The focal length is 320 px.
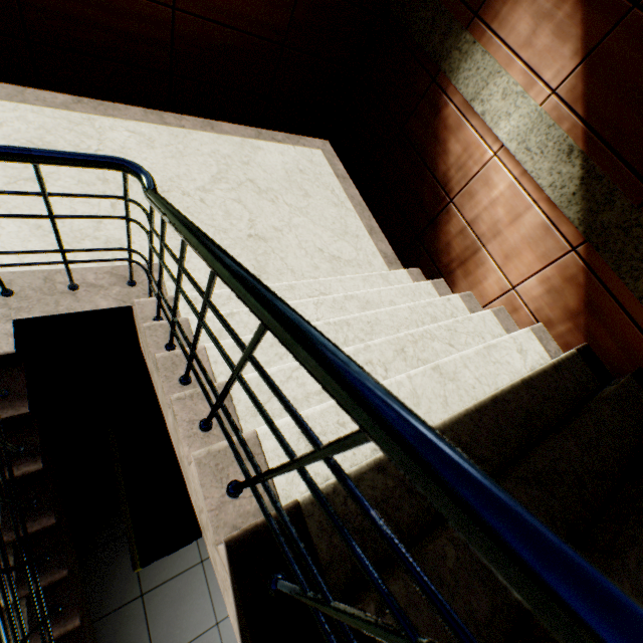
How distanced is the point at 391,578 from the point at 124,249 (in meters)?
2.06

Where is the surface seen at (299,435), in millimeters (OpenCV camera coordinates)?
(-87, 460, 1298)

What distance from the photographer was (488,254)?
2.84 meters

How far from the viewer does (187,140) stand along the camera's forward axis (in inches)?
125

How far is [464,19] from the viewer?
8.81 ft

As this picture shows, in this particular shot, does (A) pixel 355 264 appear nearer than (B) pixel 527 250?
No

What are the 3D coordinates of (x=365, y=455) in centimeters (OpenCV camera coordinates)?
(19, 57, 138)

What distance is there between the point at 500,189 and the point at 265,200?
213cm

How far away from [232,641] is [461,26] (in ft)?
18.5

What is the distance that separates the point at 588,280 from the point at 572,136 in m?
1.01

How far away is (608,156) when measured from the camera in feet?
6.90

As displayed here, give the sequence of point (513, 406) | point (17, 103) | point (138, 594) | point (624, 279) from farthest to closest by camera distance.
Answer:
1. point (138, 594)
2. point (17, 103)
3. point (624, 279)
4. point (513, 406)

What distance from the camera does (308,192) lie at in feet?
11.8

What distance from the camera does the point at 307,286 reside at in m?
2.66

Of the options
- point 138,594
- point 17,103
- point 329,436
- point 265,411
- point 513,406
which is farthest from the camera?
point 138,594

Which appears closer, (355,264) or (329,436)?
(329,436)

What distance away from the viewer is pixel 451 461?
1.06ft

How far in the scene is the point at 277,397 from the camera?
2.15 ft

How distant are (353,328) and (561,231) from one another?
5.66ft

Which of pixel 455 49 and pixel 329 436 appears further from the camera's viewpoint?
pixel 455 49

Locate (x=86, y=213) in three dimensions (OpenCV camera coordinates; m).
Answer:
(-1.71, -0.79, 2.34)

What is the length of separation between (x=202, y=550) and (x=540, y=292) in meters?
3.78

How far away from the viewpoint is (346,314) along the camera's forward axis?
2.45 metres
